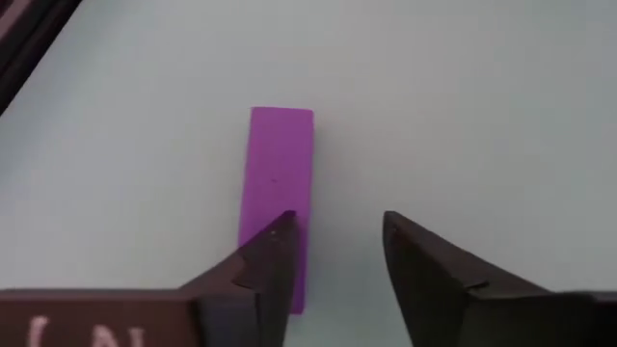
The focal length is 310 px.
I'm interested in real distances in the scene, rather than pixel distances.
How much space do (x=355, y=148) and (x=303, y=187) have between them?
0.097 ft

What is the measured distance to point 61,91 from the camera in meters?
0.130

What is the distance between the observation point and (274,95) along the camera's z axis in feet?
0.423

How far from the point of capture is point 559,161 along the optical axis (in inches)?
4.78

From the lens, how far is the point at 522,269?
11.2 cm

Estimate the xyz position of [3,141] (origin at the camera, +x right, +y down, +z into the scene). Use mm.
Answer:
(-124, -14, 125)

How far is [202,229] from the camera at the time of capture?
0.116m

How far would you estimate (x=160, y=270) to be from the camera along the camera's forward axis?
112 millimetres

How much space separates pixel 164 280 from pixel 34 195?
0.205 ft

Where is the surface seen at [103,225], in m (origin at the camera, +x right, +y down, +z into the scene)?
(-0.078, 0.018, 0.116)

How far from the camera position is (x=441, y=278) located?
6.6 cm

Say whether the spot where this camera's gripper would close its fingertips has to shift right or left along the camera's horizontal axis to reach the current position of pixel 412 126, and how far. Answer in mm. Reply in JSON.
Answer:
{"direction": "right", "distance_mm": 30}

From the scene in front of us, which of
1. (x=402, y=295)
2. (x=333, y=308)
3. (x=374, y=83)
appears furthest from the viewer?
(x=374, y=83)

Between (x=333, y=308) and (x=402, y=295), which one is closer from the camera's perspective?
(x=402, y=295)

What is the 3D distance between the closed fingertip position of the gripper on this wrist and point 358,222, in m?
0.010

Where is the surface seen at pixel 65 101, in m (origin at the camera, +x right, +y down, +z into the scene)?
(-0.102, -0.031, 0.129)

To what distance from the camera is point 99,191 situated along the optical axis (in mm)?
119

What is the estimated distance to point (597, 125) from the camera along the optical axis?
0.126m

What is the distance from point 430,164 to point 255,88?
3.02 inches

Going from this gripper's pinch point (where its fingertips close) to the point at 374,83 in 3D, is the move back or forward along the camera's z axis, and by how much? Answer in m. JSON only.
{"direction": "forward", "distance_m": 0.020}

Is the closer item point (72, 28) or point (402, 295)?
point (402, 295)

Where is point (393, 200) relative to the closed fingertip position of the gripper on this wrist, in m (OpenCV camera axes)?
(0.021, -0.010, 0.009)

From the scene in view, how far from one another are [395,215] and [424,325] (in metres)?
0.036

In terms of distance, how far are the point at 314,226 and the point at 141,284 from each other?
0.066 m

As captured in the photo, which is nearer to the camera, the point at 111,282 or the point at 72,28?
the point at 111,282

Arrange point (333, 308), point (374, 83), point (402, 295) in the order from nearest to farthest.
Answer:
point (402, 295), point (333, 308), point (374, 83)

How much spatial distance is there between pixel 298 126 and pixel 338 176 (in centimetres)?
2.5
